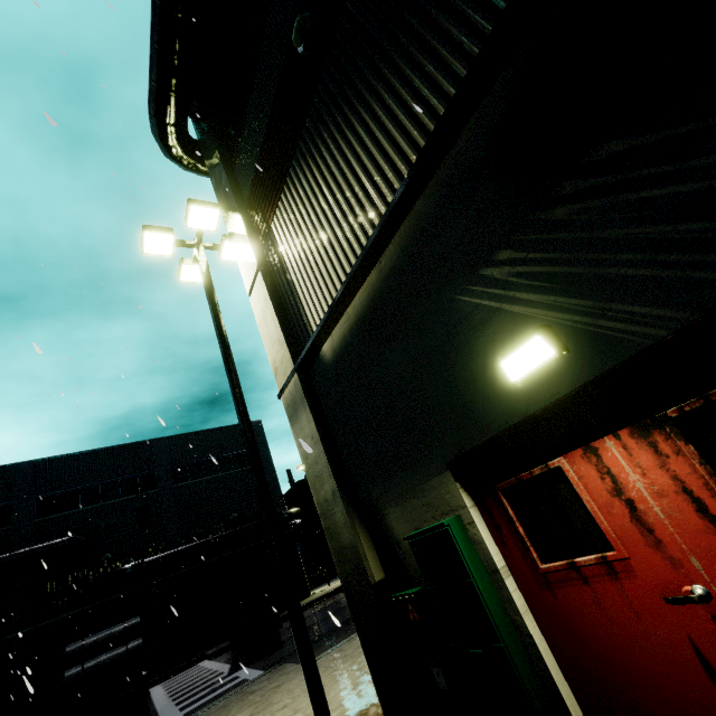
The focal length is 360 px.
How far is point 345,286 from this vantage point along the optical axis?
15.4ft

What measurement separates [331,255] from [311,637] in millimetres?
14748

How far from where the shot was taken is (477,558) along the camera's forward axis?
11.6ft

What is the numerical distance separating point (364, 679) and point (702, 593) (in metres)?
6.22

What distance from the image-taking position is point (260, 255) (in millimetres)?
7402

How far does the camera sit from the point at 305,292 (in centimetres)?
613

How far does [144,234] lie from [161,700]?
18.0 meters

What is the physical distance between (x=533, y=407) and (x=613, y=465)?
67cm

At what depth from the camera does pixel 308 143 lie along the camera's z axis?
571 centimetres

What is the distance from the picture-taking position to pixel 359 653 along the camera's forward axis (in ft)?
26.0

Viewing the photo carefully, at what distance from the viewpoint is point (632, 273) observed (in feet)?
7.78

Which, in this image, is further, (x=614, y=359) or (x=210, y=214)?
(x=210, y=214)

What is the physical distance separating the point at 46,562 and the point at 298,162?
95.2 ft

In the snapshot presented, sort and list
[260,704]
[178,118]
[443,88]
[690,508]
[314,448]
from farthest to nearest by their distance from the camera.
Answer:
1. [178,118]
2. [260,704]
3. [314,448]
4. [443,88]
5. [690,508]

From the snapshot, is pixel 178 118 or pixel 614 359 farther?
pixel 178 118

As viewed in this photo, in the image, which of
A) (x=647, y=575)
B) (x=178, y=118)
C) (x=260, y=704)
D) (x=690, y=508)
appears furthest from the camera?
(x=178, y=118)

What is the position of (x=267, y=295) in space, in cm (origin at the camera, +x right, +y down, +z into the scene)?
(-176, -121, 698)

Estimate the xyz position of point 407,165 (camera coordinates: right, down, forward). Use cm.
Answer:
(55, -214, 397)

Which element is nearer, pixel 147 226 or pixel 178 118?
pixel 147 226

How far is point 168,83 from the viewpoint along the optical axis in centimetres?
899

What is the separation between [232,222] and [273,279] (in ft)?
7.91

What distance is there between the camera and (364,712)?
515 cm

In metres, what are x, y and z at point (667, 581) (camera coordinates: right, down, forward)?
(2.10, 1.51, 2.43)
